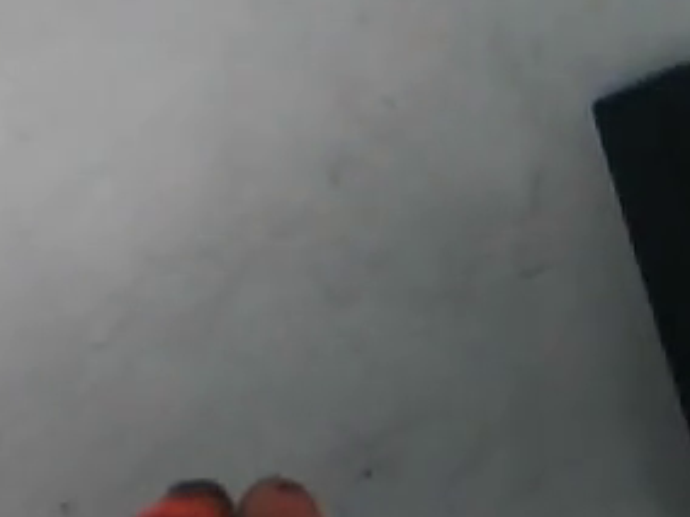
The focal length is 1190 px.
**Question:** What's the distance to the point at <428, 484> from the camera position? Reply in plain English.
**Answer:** The camera is 197 mm from the point at <428, 484>.

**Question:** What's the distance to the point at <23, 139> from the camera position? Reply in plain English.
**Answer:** The camera is 178 mm from the point at <23, 139>.

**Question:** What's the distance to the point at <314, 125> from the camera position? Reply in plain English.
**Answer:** The camera is 200 mm from the point at <314, 125>.

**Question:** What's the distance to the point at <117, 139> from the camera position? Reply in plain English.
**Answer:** The camera is 185 mm from the point at <117, 139>.

